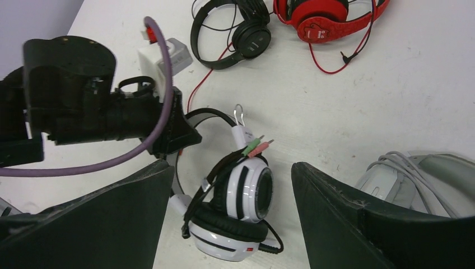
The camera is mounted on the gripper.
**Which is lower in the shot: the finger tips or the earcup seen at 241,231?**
the earcup seen at 241,231

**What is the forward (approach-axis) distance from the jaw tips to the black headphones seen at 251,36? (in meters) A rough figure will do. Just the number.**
0.31

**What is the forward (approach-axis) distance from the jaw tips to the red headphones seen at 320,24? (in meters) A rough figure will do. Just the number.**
0.29

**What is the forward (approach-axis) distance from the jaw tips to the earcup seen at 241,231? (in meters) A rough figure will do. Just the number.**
0.01

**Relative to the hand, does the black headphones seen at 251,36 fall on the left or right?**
right

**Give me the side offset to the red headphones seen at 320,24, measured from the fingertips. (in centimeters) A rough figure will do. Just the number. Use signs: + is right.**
14

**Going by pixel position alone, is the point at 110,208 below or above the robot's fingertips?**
below

